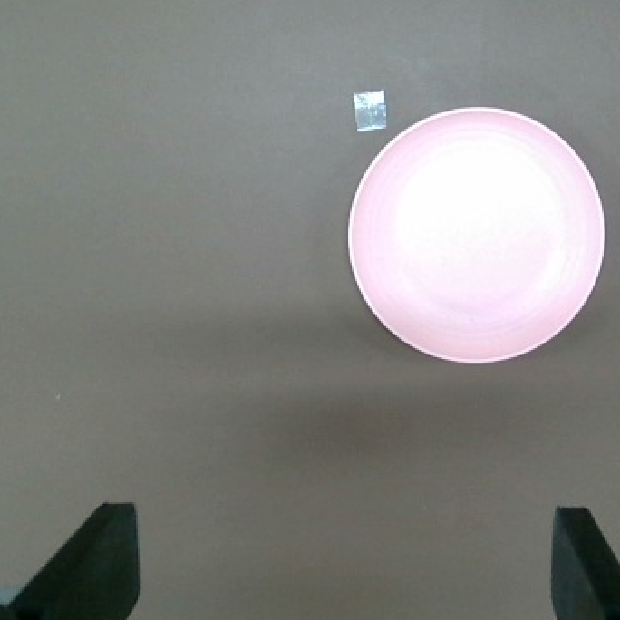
The horizontal direction the pink plate at 477,213 must move in the image to reach the small pale scrap is left.
The way the small pale scrap must go, vertically in the frame, to land at the pink plate at 477,213 is down.
